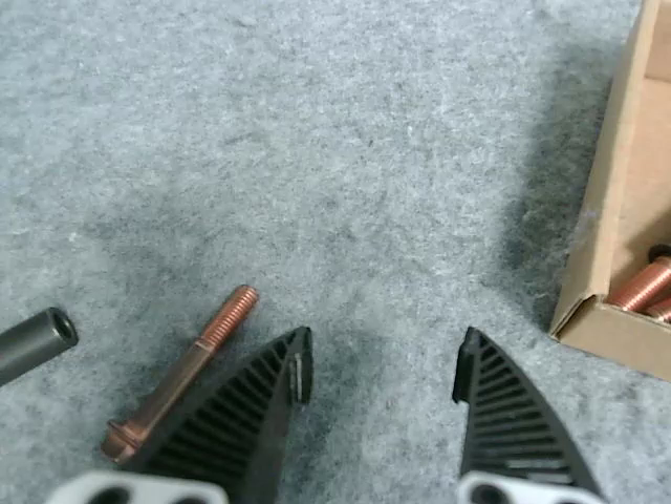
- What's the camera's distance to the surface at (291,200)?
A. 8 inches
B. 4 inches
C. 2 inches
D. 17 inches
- A
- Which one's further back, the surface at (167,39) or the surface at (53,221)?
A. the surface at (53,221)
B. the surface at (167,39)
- B
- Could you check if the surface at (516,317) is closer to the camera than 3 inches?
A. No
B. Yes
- A
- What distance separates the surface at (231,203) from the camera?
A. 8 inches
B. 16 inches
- A
